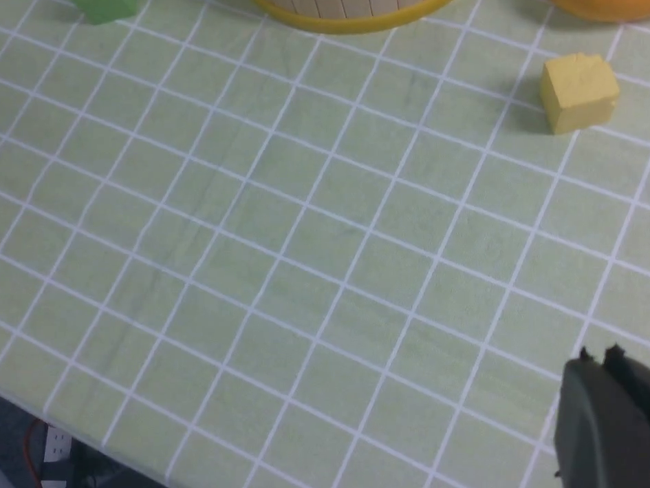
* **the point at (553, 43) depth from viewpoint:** 17 inches
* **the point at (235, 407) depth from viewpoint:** 16 inches
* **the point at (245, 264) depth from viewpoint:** 17 inches
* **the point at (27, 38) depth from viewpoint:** 21 inches
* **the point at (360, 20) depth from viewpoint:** 18 inches
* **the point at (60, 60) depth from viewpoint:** 20 inches
